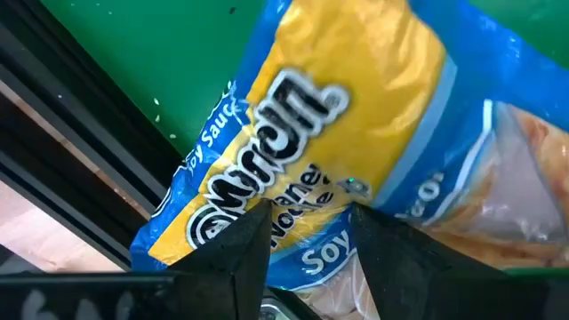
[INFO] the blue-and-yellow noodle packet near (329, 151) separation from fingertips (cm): 3.5
